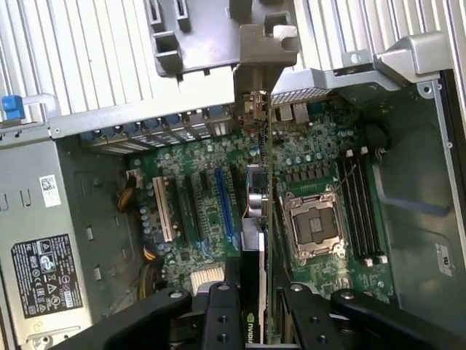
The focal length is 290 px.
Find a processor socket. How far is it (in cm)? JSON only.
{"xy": [313, 216], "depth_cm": 38.8}
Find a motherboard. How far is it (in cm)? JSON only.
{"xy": [191, 182], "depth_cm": 38.3}
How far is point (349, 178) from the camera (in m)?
0.39
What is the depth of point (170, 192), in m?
0.38
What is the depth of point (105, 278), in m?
0.28
